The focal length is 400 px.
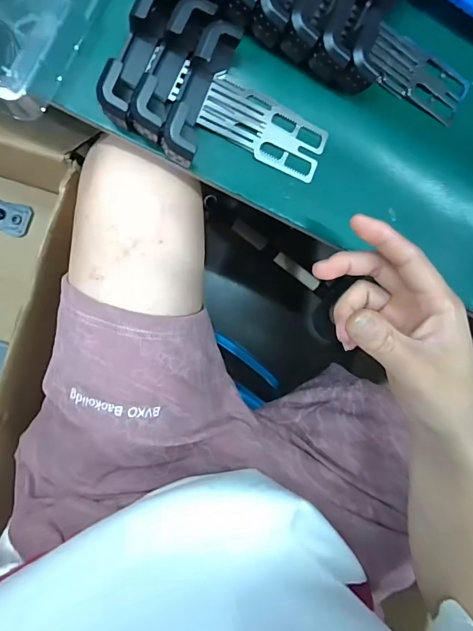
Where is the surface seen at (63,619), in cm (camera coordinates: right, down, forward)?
(-9.1, 15.7, 24.7)

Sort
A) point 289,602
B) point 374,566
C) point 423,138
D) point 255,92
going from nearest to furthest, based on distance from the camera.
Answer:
point 255,92 → point 423,138 → point 289,602 → point 374,566

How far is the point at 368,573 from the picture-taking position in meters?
0.447

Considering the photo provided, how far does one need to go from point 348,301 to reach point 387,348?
58 millimetres

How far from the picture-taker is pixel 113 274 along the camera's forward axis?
326mm

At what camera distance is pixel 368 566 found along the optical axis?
0.449 m

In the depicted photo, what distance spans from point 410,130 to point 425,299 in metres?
0.154

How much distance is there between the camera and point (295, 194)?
0.298 m

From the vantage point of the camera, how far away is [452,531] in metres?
0.310

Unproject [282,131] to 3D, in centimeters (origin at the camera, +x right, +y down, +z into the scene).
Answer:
(3.6, -14.3, 28.3)

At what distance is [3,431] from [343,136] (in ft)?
1.519

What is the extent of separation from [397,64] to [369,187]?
101 millimetres

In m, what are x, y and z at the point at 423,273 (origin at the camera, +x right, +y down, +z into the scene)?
(0.116, -0.028, 0.240)

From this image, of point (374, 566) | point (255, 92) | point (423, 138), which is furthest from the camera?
point (374, 566)

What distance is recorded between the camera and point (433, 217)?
319 mm

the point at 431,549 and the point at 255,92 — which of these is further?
the point at 431,549

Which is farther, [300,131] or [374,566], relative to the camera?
[374,566]

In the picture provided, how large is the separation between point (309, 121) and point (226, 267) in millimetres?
743

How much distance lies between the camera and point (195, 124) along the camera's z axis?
0.269 metres

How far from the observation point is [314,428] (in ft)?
1.686

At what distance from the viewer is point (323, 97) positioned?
28.3 cm

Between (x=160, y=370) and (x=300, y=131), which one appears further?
(x=160, y=370)

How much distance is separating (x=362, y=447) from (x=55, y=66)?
46.2 cm
